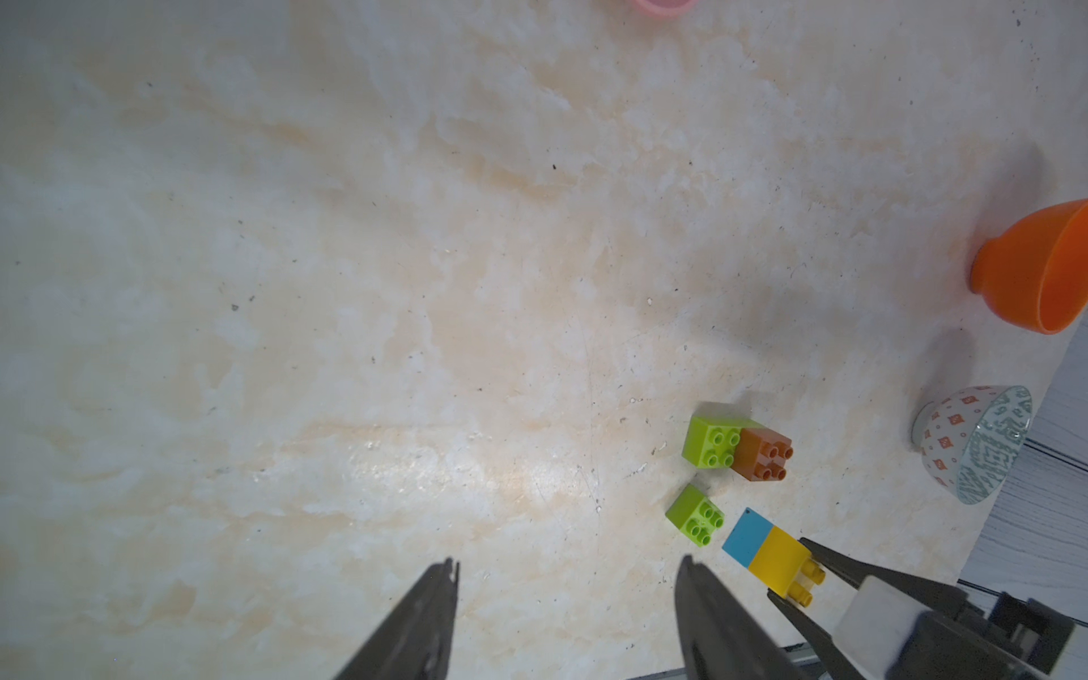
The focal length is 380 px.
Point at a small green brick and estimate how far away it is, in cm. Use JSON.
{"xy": [693, 513], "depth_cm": 28.9}
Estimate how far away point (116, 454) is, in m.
0.168
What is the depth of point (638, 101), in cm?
21.4
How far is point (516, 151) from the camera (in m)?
0.197
